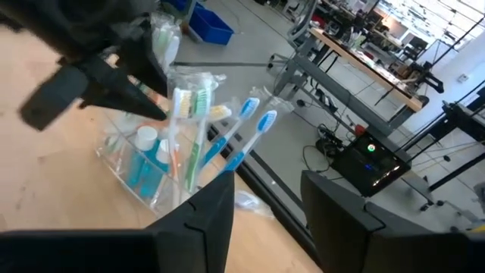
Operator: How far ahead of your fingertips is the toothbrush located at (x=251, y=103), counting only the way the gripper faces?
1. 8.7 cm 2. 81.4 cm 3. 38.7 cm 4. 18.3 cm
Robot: 4
